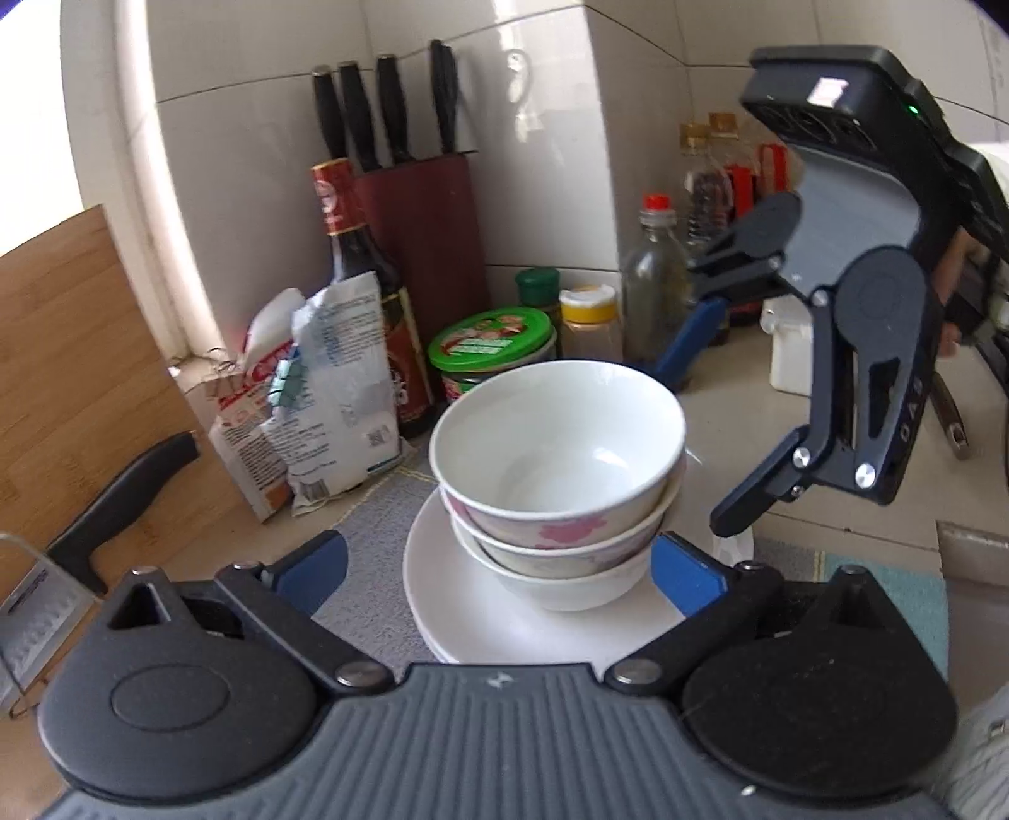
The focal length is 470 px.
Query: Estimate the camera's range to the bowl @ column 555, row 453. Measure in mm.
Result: approx. 235 millimeters
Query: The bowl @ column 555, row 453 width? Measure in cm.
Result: approx. 10.0 centimeters
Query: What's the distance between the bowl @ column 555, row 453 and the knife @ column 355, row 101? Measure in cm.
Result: approx. 38.0 centimeters
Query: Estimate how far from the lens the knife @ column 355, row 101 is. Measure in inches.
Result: approx. 14.0 inches
